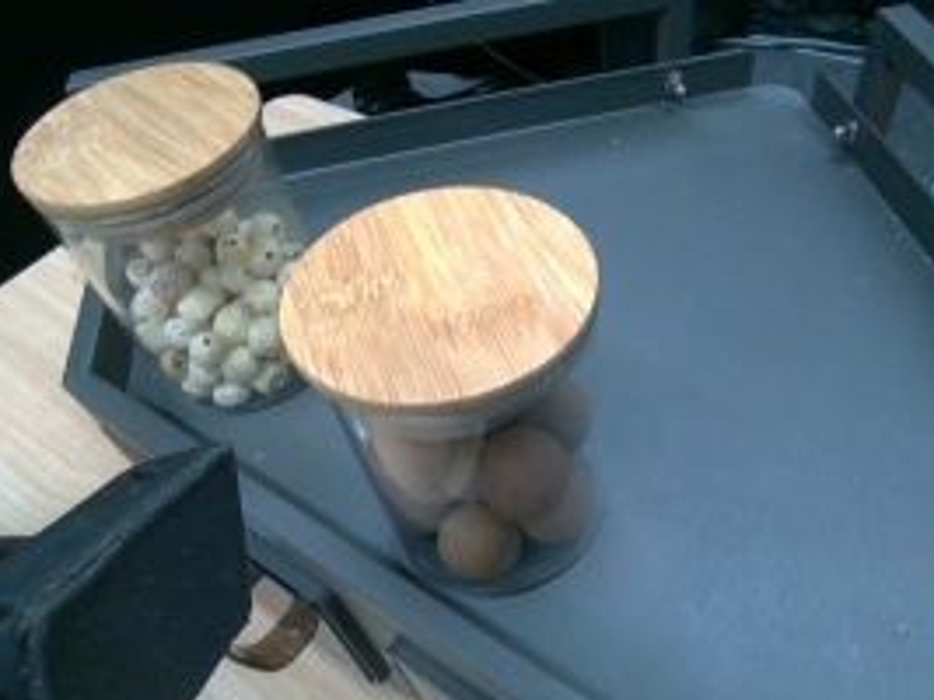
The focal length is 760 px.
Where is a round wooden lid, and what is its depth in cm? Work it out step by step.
Location: (442, 288)
Opposite edges: (285, 299), (592, 299)
Span in pixels = 592 - 285 = 307 px
Actual span ~ 6.3 cm
Depth = focal length * actual span / span in pixels = 760 * 6.3 / 307 = 15.6 cm
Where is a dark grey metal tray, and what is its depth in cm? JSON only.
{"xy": [736, 673], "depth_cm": 18.6}
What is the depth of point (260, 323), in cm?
23.3
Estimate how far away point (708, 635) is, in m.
0.19
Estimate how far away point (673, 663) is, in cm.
18.8
